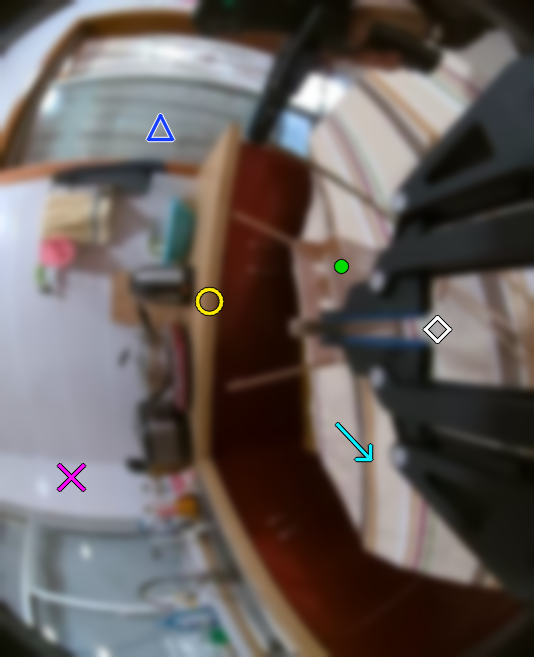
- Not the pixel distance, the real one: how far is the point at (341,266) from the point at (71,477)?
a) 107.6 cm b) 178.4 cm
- b
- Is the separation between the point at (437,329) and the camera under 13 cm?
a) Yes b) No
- b
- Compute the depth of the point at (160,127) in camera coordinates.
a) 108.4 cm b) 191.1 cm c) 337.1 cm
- a
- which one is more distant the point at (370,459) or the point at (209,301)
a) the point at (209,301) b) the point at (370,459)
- a
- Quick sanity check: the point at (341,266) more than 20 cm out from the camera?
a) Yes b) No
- a
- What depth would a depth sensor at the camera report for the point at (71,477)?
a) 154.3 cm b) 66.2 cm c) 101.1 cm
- c
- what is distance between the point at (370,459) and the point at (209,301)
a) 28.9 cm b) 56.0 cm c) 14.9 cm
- b
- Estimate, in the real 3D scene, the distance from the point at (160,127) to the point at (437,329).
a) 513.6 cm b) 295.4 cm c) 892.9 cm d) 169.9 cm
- d
